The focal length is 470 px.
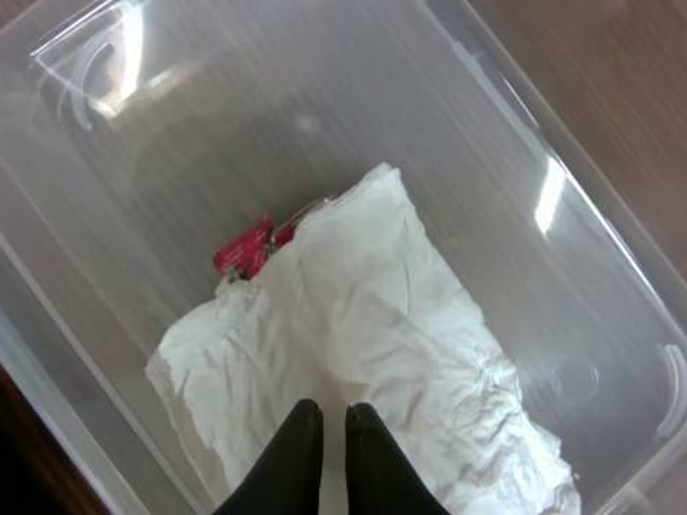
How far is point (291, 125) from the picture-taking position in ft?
0.650

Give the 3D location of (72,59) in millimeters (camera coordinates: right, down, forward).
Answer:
(-111, -81, 187)

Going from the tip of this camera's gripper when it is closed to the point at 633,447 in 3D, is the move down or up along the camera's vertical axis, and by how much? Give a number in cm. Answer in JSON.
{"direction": "down", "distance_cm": 4.9}

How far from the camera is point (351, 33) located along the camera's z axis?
0.204 meters

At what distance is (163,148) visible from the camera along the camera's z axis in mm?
191

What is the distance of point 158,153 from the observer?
0.191 m

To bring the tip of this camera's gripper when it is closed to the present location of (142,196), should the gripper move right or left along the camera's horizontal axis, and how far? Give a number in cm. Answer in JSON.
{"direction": "left", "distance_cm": 8.0}

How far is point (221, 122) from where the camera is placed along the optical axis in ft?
0.639

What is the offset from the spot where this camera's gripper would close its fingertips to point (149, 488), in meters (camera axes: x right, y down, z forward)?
(-0.075, 0.058, 0.087)

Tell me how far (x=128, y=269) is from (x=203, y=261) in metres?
0.030

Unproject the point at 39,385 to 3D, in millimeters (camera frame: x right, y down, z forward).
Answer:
(-120, 51, 180)

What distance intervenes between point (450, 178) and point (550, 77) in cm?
6.7

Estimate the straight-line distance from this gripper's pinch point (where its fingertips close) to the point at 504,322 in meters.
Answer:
0.127

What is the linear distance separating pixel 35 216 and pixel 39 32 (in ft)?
0.249

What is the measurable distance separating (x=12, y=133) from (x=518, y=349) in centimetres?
22.8

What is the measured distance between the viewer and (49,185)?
18.3 cm

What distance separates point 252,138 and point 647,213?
181 mm

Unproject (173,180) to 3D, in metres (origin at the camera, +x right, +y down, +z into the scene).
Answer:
(-0.070, -0.032, 0.191)

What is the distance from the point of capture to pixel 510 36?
210mm

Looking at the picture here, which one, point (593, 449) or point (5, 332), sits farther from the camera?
point (593, 449)

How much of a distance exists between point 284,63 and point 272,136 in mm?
33

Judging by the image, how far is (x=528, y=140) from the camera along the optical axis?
20.8 cm

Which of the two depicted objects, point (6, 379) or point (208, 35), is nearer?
point (6, 379)

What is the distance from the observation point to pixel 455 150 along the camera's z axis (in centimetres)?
20.5

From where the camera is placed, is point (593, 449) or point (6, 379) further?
point (593, 449)
